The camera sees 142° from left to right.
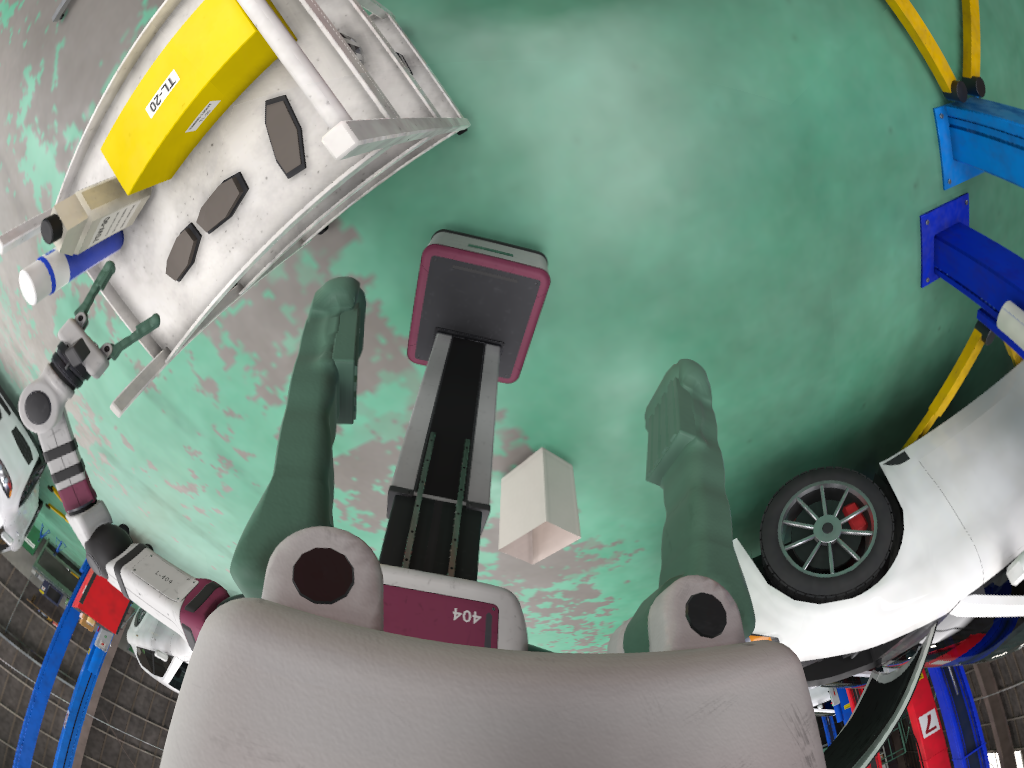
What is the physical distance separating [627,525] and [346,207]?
7.184 ft

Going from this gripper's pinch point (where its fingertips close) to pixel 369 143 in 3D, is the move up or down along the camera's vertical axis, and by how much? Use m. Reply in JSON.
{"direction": "up", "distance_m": 0.209}

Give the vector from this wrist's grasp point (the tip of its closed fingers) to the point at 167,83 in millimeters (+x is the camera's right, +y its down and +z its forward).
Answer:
(-415, -350, 137)

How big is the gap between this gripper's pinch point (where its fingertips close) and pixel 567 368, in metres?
1.522

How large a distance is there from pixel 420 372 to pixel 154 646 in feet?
19.757

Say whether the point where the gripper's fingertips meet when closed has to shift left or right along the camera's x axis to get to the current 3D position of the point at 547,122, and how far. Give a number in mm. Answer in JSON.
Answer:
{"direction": "right", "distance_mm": 108}

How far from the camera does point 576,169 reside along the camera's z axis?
118.1cm

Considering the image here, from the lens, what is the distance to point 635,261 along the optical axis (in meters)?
1.364

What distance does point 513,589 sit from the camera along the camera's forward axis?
2833 mm

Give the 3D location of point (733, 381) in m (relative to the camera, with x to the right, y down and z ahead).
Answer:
(0.993, -0.011, 1.665)

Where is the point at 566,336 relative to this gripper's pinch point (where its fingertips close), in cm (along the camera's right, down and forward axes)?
(20.6, -17.0, 141.8)

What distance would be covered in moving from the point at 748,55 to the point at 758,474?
2087 mm

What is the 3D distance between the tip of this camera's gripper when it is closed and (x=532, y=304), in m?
1.103

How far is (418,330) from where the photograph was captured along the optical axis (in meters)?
1.271

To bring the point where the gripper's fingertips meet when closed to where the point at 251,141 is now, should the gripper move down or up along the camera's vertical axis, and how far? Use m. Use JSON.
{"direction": "up", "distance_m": 0.322}

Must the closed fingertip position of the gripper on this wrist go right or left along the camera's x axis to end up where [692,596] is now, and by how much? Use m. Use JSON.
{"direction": "right", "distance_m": 0.030}

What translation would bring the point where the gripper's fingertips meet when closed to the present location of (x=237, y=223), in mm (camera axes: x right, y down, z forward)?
(-411, -229, 352)

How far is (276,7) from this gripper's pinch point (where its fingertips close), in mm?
586

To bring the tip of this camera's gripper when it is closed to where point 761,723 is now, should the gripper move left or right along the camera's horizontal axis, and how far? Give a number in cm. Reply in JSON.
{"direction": "right", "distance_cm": 3.1}

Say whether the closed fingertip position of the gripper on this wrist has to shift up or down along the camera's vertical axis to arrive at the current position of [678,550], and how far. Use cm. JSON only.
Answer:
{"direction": "down", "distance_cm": 4.9}
